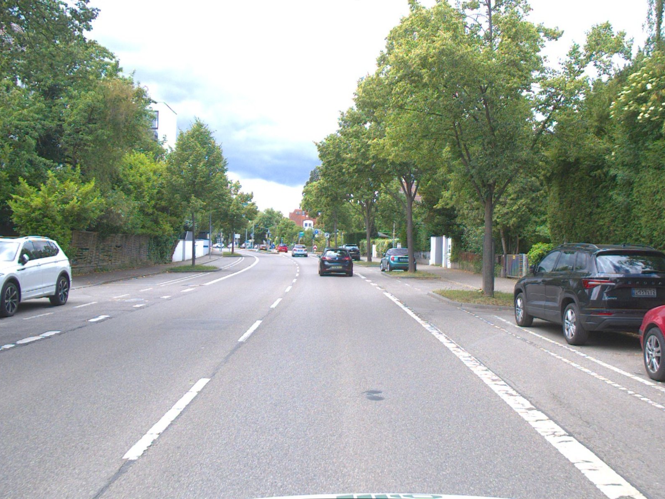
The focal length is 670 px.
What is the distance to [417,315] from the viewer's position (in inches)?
600

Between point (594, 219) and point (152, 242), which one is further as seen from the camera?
point (152, 242)

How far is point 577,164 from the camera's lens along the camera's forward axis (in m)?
20.9

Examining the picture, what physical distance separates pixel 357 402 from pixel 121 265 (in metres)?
29.9

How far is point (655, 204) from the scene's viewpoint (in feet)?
50.6

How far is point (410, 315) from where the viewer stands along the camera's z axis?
50.6 ft

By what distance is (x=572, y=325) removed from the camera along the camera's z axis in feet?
36.0

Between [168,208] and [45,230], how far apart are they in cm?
2078

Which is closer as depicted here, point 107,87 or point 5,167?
point 5,167

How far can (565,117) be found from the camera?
17.7 metres

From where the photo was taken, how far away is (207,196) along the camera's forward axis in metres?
39.5

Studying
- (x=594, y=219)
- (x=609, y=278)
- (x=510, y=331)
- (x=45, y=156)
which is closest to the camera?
(x=609, y=278)

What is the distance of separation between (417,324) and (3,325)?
8.02 meters

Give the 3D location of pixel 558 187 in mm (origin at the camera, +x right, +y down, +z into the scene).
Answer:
(7612, -1980, 22375)

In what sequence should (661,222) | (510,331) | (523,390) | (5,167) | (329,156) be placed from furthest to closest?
(329,156), (5,167), (661,222), (510,331), (523,390)

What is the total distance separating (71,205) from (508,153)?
646 inches

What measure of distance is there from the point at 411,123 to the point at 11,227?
1804 centimetres

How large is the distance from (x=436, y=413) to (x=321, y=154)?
30.9 metres

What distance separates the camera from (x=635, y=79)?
15.5 m

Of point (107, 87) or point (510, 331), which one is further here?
point (107, 87)

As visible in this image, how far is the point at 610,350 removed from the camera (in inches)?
401

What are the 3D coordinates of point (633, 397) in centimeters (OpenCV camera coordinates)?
(316, 148, 696)

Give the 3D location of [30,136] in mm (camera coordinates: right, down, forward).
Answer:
(-13639, -4867, 30761)
